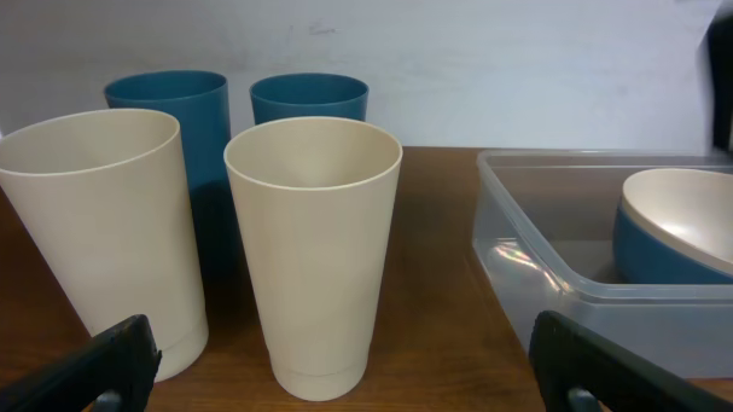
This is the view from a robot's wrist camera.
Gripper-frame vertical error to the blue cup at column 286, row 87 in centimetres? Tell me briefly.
Around 0.9 cm up, I think.
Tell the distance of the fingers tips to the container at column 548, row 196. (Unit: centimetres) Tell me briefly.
Roughly 35.8 cm.
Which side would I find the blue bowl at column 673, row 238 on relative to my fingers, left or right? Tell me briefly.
Right, I think.
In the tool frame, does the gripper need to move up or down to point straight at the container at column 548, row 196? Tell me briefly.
The gripper should go down.
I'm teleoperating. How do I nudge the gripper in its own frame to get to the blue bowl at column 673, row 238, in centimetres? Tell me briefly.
You'd move 23.5 cm right, 7.9 cm down and 16.8 cm forward.
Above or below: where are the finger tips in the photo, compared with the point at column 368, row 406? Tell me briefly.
In the photo, the finger tips are above the point at column 368, row 406.
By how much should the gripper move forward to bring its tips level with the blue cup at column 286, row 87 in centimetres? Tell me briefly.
Looks like 26.0 cm.
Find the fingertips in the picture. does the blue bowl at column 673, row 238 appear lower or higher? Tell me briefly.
In the picture, the blue bowl at column 673, row 238 appears higher than the fingertips.
